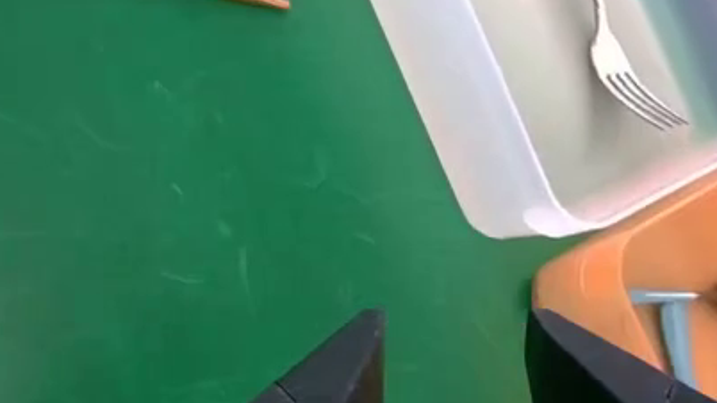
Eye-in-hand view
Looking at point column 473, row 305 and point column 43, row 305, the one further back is point column 473, row 305.
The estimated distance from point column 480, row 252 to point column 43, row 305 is 16.8 centimeters.
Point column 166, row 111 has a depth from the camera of 22.7 centimeters.
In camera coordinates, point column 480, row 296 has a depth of 24.9 centimeters.
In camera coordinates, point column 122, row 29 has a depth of 23.0 centimeters.
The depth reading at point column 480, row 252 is 25.5 centimeters.
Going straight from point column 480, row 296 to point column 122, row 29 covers 17.7 centimeters.
